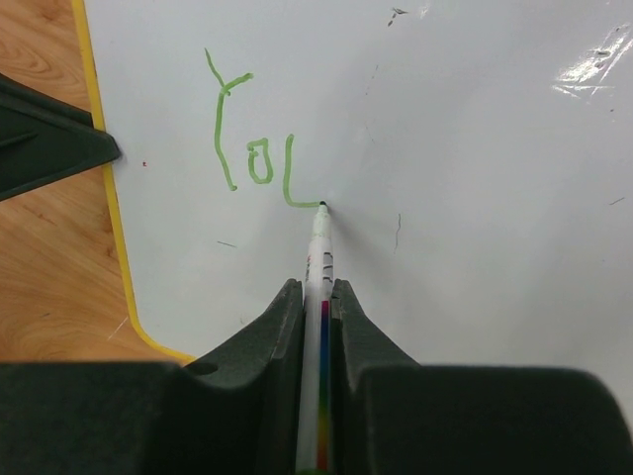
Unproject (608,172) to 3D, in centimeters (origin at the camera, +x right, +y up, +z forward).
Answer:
(10.7, 2.4, 14.9)

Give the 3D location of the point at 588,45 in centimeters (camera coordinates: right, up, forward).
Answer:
(8.7, 6.2, 13.0)

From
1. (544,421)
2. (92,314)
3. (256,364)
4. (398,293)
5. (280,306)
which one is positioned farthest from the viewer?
(92,314)

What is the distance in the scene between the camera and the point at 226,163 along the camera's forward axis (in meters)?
0.194

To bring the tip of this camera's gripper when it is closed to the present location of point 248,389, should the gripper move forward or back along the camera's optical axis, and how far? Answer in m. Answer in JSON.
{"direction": "back", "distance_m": 0.095}

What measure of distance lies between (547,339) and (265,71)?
17.8 cm

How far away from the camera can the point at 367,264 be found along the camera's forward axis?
0.664 feet

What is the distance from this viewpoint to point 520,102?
14.5 cm

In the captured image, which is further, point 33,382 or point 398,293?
point 398,293

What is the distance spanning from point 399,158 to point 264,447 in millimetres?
128

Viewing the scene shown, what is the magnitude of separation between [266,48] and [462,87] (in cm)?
7.4

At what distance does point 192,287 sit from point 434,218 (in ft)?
0.471

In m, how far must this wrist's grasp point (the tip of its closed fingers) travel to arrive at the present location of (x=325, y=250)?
0.022

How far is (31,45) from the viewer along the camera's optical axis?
44.8 centimetres

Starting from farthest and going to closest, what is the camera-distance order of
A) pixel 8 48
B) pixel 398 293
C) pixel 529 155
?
pixel 8 48
pixel 398 293
pixel 529 155

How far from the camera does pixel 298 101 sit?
167 millimetres

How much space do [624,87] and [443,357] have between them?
0.495ft

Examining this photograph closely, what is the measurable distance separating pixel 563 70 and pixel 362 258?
11.0 cm

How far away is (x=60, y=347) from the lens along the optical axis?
1.124 feet

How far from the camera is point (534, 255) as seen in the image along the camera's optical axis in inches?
6.91

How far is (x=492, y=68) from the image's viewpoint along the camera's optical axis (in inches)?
5.58

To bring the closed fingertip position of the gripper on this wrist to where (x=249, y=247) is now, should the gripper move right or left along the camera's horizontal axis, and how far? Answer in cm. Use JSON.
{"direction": "left", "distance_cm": 3.5}

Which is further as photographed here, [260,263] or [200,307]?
[200,307]

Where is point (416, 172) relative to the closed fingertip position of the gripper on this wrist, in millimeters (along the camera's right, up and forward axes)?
(39, 45, 20)

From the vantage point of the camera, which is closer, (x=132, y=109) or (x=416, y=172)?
(x=416, y=172)

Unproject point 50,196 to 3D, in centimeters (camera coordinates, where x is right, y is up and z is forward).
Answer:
(-23.6, 3.7, 38.8)

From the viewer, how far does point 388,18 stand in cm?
14.3
